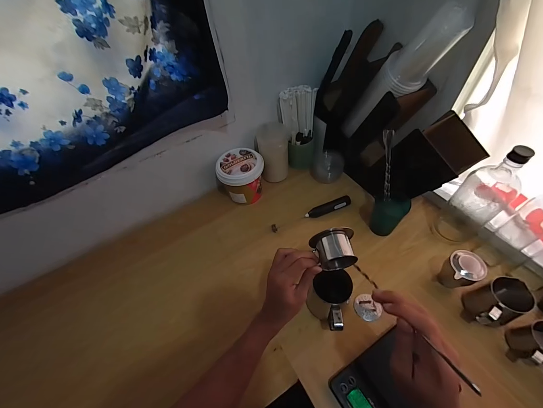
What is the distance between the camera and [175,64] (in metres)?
0.505

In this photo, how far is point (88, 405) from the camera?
0.485 metres

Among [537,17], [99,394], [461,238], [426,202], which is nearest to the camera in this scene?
[537,17]

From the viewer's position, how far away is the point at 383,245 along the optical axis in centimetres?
62.5

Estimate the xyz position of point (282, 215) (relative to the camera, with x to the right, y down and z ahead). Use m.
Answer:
(0.032, 0.033, 0.698)

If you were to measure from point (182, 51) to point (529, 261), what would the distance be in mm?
857

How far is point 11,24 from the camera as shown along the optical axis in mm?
357

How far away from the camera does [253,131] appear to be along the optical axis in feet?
2.327

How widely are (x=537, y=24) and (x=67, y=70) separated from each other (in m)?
0.745

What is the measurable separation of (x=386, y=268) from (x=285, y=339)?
29.1 centimetres

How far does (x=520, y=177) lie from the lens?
1.517ft

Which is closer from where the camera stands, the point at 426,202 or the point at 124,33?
the point at 124,33

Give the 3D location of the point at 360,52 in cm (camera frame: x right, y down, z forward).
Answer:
(20.9, -35.4, 57.0)

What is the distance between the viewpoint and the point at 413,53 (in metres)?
0.466

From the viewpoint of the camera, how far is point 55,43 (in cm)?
39.2

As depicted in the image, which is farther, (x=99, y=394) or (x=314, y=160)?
(x=314, y=160)

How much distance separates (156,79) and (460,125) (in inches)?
25.44

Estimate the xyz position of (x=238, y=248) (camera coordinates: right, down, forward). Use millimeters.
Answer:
(-88, 118, 643)

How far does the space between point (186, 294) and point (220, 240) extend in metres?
0.160

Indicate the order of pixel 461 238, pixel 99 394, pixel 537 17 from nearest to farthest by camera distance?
pixel 537 17 < pixel 99 394 < pixel 461 238

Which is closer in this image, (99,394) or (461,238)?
(99,394)

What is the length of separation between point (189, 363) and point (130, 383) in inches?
4.73

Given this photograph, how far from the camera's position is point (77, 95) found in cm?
43.7
